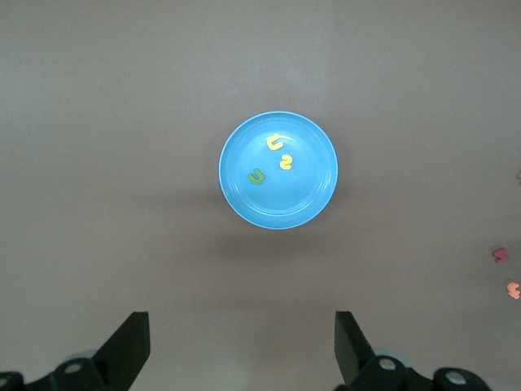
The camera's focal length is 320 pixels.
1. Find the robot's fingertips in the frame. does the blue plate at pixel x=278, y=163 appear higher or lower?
higher
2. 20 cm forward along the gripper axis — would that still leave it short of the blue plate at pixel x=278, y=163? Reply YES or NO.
YES
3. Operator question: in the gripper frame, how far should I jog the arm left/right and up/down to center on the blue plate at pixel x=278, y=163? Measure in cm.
3.5 cm right / 9.0 cm up
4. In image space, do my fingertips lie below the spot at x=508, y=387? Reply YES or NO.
NO
